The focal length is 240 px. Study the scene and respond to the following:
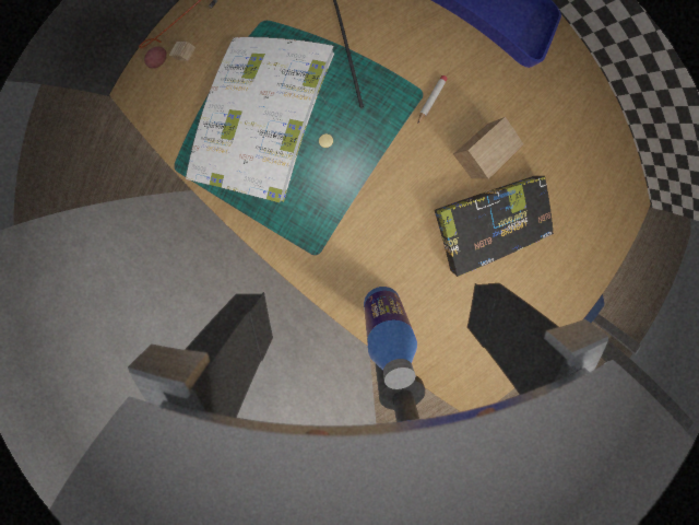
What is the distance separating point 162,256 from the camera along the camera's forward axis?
0.553 metres

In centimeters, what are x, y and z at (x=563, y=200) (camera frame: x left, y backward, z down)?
(-38.1, -30.3, -11.0)

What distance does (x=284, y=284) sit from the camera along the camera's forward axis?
1011 mm

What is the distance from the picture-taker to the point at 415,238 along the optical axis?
0.330 meters

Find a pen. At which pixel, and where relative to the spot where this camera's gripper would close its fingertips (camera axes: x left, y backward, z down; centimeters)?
[433,97], offset (-10.2, -15.7, -24.3)

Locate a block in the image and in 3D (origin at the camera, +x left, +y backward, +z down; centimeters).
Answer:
(488, 149), at (-17.4, -24.4, -14.1)

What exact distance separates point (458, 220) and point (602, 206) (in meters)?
0.396

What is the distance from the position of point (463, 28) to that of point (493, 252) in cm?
36.3

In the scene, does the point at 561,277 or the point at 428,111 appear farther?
the point at 561,277

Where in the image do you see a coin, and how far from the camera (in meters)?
(326, 140), 0.288 meters

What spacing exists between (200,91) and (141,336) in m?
0.477

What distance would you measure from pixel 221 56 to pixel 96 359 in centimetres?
55.6

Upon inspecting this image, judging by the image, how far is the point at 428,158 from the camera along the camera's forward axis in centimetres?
29.5

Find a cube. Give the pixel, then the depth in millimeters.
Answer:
(182, 50), 210 millimeters

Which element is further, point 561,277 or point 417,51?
point 561,277

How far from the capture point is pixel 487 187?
0.998 feet

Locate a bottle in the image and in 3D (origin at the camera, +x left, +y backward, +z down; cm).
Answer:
[390, 337], at (-4.2, -23.8, 7.7)

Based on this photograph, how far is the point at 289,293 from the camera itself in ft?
3.257

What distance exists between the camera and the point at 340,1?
214 mm

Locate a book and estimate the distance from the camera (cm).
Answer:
(258,115), 25.8 cm

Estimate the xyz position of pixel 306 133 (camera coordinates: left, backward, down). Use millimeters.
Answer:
(57, -287, -170)

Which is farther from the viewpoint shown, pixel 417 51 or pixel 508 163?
pixel 508 163

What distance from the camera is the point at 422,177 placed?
0.304 meters
